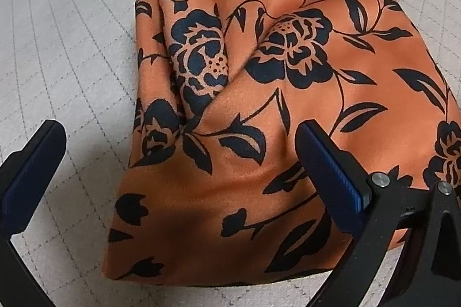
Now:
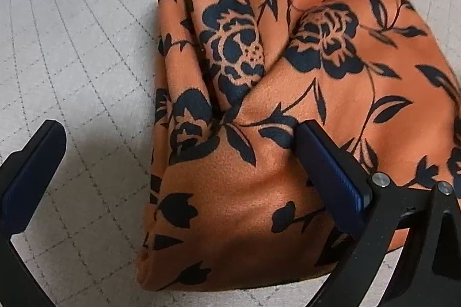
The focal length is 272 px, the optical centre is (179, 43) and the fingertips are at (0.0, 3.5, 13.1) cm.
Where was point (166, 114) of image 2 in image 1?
[140, 122]
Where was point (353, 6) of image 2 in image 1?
[327, 12]
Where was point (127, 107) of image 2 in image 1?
[115, 115]
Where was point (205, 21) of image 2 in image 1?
[173, 36]
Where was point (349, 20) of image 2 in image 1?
[321, 27]
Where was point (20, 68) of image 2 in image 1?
[21, 81]
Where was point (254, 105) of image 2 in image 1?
[213, 116]
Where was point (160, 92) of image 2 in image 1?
[138, 102]
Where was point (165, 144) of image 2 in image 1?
[138, 149]
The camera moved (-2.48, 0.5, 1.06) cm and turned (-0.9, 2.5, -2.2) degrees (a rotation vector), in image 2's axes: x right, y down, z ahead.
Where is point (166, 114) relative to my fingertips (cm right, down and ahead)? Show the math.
Same point in image 1: (140, 122)
Lens distortion: small
Without the rotation = (140, 122) rotated by (0.9, -2.5, 2.2) degrees = (125, 116)
Parallax in x = 125 - 166 = -41 px
Pixels from centre = 125 - 179 = -54 px
Depth = (focal length * move right - pixels from centre * move ahead) / parallax = (272 * (-2.48) - (-54) * 1.06) / (-41) = (-674.56 - (-57.24)) / (-41) = -617.32 / (-41) = 15.1 cm
Right of the camera = (x - centre x) * depth / focal length = (166 - 179) * 15.1 / 272 = -0.7 cm
Down from the camera = (y - centre y) * depth / focal length = (114 - 43) * 15.1 / 272 = 3.9 cm
Offset = (right, down, depth) - fingertips = (-0.7, 3.9, 15.1) - (0.0, 3.5, 13.1) = (-0.7, 0.4, 2.0) cm
Would the fingertips close on that exact spot? no
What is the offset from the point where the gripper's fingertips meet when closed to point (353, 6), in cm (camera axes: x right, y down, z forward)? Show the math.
Same point in image 1: (327, 12)
Lens distortion: too large to triangulate
Depth ≈ 15.8 cm
Right of the camera ≈ 12.0 cm
Down from the camera ≈ -2.5 cm
Offset = (right, down, depth) - fingertips = (12.0, -2.5, 15.8) - (0.0, 3.5, 13.1) = (12.0, -6.0, 2.7) cm
Would the fingertips close on that exact spot? no
